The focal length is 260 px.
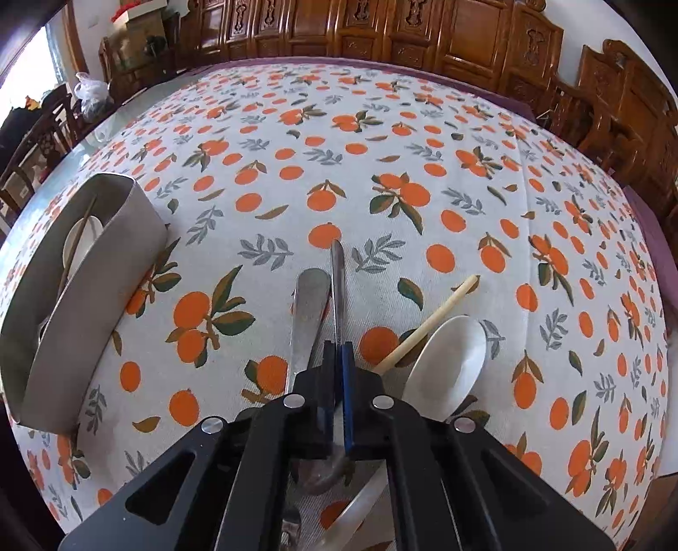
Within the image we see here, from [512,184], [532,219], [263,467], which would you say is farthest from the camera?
[512,184]

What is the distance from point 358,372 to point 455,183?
18.3 cm

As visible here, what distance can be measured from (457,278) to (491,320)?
1.37 inches

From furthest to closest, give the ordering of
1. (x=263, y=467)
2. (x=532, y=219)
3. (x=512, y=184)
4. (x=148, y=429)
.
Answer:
1. (x=512, y=184)
2. (x=532, y=219)
3. (x=148, y=429)
4. (x=263, y=467)

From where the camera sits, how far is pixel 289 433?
67 mm

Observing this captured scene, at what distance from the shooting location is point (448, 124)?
25.6 centimetres

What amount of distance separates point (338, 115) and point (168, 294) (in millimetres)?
258

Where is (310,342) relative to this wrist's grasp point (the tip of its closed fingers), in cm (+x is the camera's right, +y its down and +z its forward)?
(-1.5, -0.7, 0.4)

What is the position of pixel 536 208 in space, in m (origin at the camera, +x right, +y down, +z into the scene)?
(0.191, -0.075, 0.189)

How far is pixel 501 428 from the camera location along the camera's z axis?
0.352 ft

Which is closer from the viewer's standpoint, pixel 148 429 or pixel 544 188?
pixel 148 429

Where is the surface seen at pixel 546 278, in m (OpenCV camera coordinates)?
(0.159, -0.006, 0.152)

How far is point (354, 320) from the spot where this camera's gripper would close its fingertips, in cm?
2.3

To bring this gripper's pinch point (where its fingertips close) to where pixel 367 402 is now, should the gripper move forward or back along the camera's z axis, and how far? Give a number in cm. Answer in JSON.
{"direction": "back", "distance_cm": 4.8}

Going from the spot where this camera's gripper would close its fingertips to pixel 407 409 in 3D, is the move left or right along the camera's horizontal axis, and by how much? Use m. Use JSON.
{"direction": "right", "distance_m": 0.021}

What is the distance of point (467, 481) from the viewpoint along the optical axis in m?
0.045

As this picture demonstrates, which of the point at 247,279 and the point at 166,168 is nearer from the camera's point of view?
the point at 247,279

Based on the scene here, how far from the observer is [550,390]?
114 millimetres

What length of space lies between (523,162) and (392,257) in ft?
0.778

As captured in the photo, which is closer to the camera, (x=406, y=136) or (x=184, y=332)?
(x=184, y=332)

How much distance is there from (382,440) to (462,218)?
16.8 cm

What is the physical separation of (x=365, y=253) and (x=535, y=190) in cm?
21.1

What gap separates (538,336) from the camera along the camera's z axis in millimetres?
132

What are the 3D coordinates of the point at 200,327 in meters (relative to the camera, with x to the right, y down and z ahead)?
(-0.081, 0.024, 0.138)

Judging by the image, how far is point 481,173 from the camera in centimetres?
20.7

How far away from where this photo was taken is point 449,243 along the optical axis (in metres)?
0.166

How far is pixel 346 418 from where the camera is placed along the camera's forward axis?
75mm
